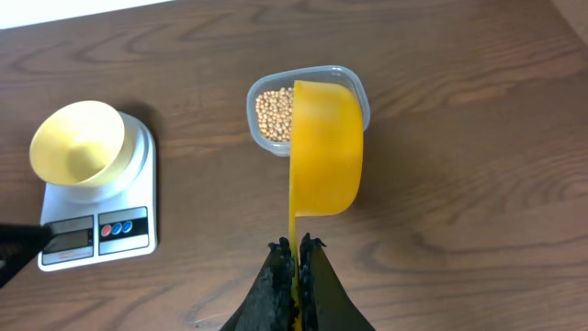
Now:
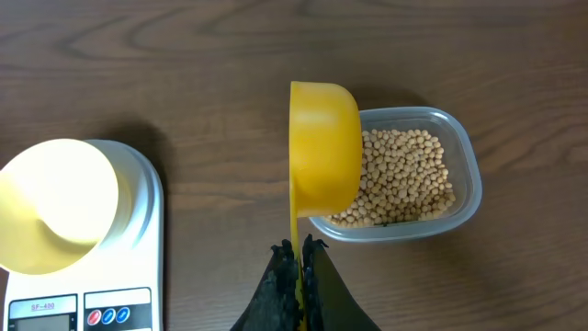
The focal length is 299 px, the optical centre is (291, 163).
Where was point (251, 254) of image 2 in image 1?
[221, 183]
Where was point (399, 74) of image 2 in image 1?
[326, 56]
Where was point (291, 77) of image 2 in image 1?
[250, 65]
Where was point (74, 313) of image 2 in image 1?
[91, 229]
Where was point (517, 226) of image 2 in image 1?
[413, 150]
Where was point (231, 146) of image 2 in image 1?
[204, 113]
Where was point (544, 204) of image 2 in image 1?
[432, 134]
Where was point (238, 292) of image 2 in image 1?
[212, 209]
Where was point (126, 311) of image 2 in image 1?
[129, 224]
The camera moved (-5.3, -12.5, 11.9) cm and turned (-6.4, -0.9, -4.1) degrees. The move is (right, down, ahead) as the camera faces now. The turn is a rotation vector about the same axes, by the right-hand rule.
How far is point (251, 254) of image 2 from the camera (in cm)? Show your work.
Match in image 1: (221, 183)
Lens distortion: small
Corrected for the turn = (221, 183) rotated by (6.4, 0.9, 4.1) degrees = (226, 145)
Disparity in y = 145 - 254 = -109 px
Pixels from centre = 145 - 163 = -18 px
Depth = (focal length * move down - pixels from centre * move ahead) / disparity = (299 * (-12.5) - (-18) * 11.9) / (-109) = (-3737.5 - (-214.2)) / (-109) = -3523.3 / (-109) = 32.3 cm
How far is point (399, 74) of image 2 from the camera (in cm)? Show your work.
Match in image 1: (326, 56)
Lens distortion: small
Corrected for the turn = (326, 56) rotated by (6.4, 0.9, 4.1) degrees = (342, 19)
Disparity in x = 342 - 399 = -57 px
Pixels from centre = 342 - 291 = 51 px
Depth = (focal length * move right - pixels from centre * move ahead) / disparity = (299 * (-5.3) - 51 * 11.9) / (-57) = (-1584.7 - 606.9) / (-57) = -2191.6 / (-57) = 38.4 cm
